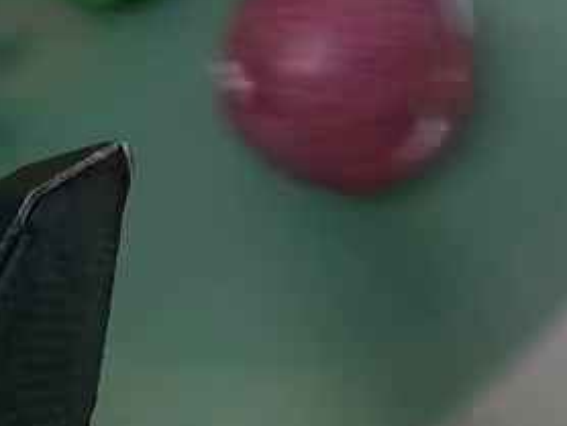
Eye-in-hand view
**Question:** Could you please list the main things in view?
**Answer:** Round purplish-red object, green surface, dark gripper finger

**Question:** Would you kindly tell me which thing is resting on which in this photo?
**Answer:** The round, purplish-red object that looks like an onion is on the green surface.

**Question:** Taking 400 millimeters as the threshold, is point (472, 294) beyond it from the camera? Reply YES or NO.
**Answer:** NO

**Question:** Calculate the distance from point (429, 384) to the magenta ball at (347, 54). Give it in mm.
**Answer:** The straight-line distance between point (429, 384) and the magenta ball at (347, 54) is 73 millimeters.

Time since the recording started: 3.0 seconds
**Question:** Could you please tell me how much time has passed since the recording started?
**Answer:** 3.0 seconds have passed since the recording started.

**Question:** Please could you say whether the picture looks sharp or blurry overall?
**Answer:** Mostly blurry

